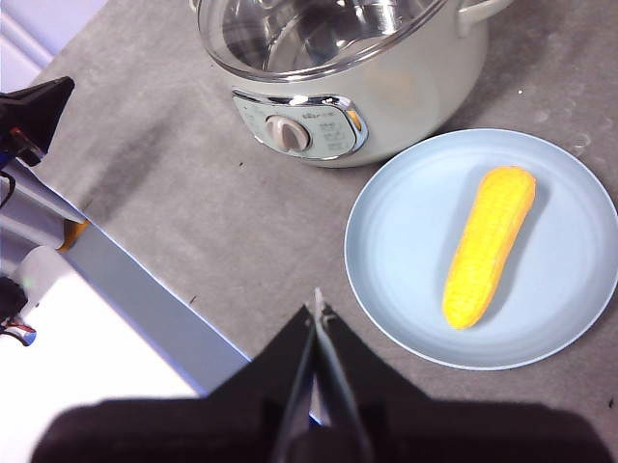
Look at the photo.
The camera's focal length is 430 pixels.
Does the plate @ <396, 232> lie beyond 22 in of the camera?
No

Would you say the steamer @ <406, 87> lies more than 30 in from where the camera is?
No

